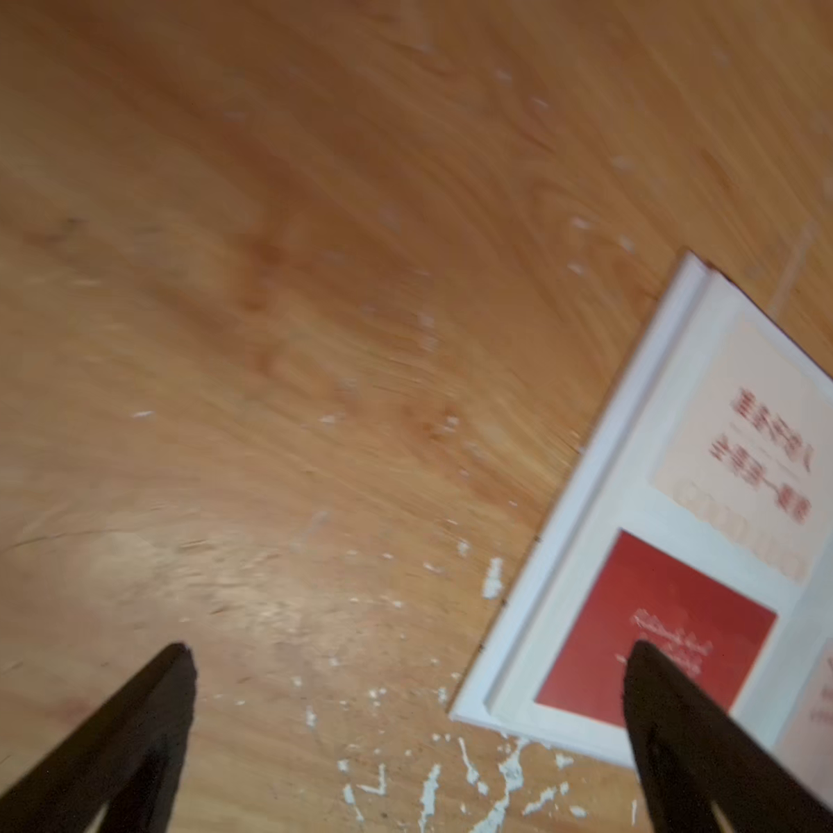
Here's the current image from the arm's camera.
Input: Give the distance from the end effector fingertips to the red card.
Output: 207 mm
